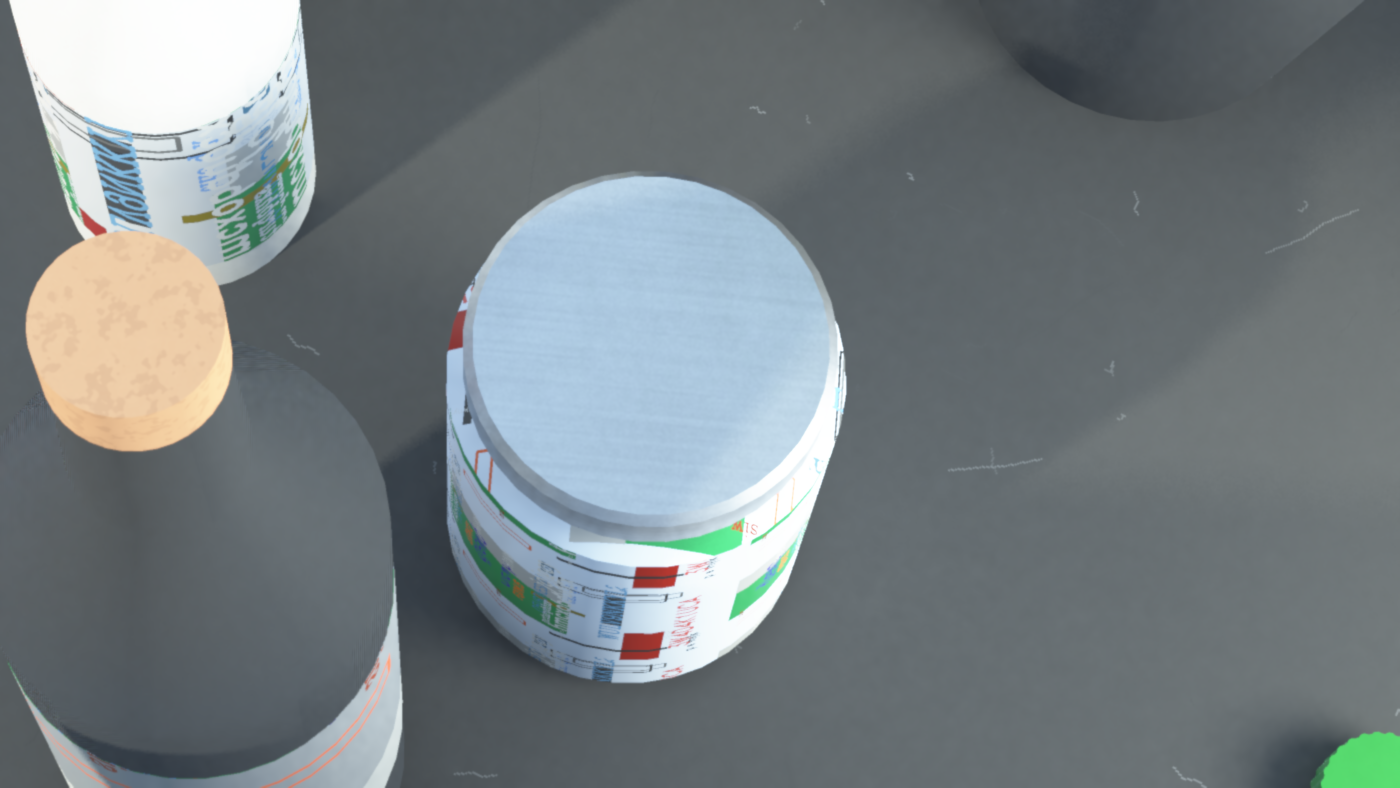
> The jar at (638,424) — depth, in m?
0.72 m
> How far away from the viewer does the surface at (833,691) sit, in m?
0.84 m
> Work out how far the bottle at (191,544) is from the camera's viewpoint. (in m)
0.60 m
